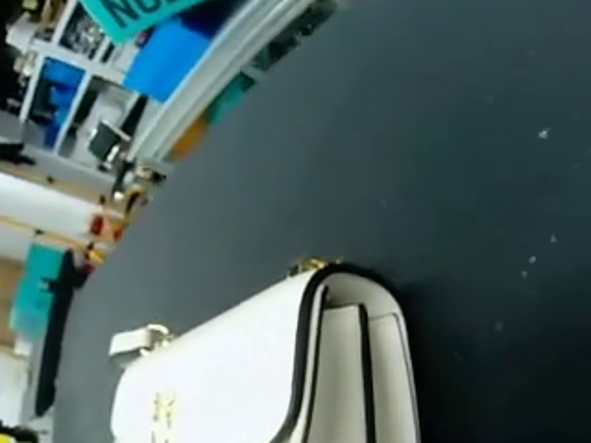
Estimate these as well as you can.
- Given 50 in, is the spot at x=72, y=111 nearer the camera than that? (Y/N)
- N
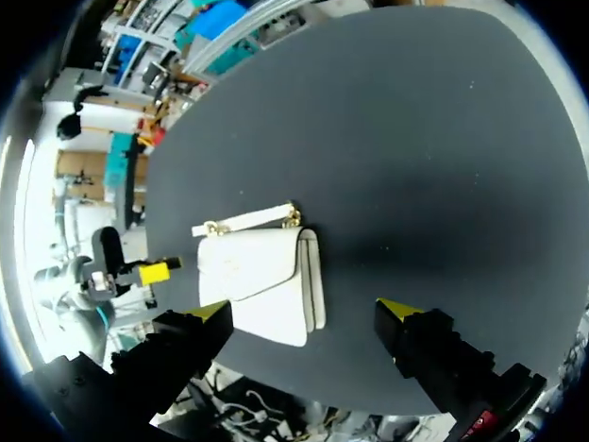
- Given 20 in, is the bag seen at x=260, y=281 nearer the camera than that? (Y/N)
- Y
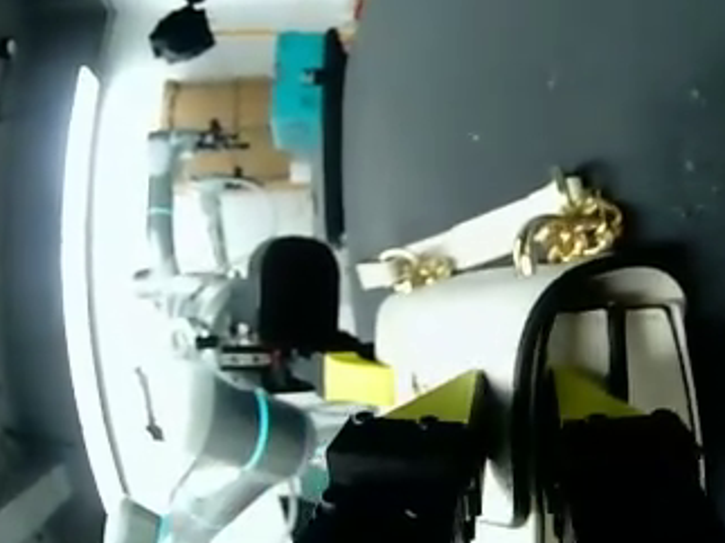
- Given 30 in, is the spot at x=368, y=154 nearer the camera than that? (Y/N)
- Y
